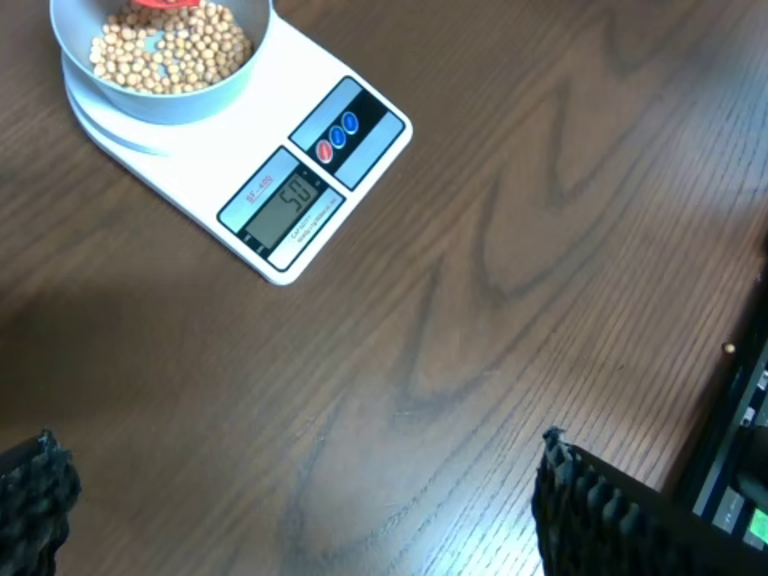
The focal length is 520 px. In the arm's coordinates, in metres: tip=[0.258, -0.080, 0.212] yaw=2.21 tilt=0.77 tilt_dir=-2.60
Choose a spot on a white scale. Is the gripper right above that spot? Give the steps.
White scale: at (292, 146)
Where the gripper would land: (271, 460)
Offset right in the picture ≈ 0.008 m
Offset up in the picture ≈ 0.196 m
Picture right, in the arm's axes = (cos(yaw), sin(yaw)) = (cos(2.21), sin(2.21)) = (-0.597, 0.803)
Picture up, in the arm's axes = (-sin(yaw), cos(yaw)) = (-0.803, -0.597)
Move = offset right * picture right + offset up * picture up = 0.008 * (-0.597, 0.803) + 0.196 * (-0.803, -0.597) = (-0.162, -0.111) m
Target = tip + move = (0.258, -0.080) + (-0.162, -0.111) = (0.096, -0.191) m
Length of the move = sqrt((-0.162)^2 + (-0.111)^2) = 0.196 m
Lined up (within 0.02 m)? 0.196 >= 0.02, so no
